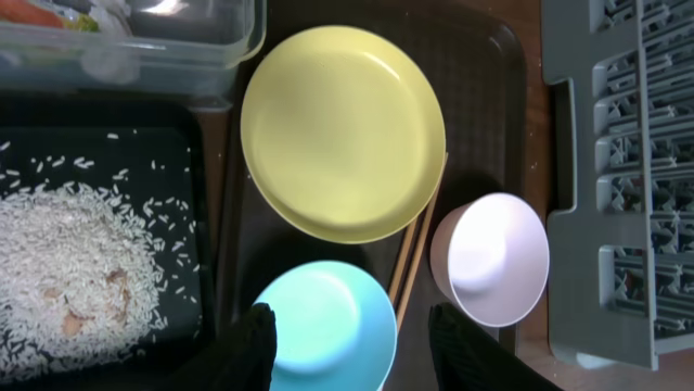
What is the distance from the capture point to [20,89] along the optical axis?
0.22 meters

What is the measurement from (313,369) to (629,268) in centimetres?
31.2

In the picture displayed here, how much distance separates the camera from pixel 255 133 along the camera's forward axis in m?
0.28

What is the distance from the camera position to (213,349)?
0.07 m

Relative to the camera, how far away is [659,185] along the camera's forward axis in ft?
1.56

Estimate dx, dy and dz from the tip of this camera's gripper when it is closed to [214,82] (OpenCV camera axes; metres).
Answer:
(-0.094, -0.113, 0.149)

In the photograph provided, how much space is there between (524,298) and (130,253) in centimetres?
33.9

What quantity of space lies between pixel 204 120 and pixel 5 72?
0.371 feet

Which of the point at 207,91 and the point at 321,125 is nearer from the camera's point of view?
the point at 207,91

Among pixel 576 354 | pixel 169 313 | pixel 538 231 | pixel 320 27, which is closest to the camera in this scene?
pixel 169 313

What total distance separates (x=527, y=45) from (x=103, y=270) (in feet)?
1.55

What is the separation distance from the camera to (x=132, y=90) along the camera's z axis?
0.23m

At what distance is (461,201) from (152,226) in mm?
281

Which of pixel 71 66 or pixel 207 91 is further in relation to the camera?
pixel 207 91

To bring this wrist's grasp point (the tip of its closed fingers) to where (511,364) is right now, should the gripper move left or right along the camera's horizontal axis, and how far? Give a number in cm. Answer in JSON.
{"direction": "right", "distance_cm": 2.9}

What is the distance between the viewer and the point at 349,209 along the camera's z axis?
0.32 m

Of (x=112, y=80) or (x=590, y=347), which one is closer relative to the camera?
(x=112, y=80)

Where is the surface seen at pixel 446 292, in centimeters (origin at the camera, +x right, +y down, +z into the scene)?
(8.8, 8.8, 32.2)

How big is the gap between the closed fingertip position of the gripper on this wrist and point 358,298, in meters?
0.21

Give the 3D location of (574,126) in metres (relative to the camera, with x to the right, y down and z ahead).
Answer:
(0.244, -0.076, 0.379)

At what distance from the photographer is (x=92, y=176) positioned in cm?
24.6

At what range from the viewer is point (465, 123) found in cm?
36.9

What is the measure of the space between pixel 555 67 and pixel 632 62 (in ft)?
0.25

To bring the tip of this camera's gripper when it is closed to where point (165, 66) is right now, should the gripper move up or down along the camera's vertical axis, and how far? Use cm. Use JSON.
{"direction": "up", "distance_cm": 10.9}

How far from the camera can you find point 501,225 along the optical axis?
0.36m

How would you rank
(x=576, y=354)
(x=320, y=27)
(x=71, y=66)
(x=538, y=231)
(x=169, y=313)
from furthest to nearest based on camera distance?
(x=576, y=354)
(x=538, y=231)
(x=320, y=27)
(x=169, y=313)
(x=71, y=66)

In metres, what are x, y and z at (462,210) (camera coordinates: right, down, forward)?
(0.102, 0.012, 0.318)
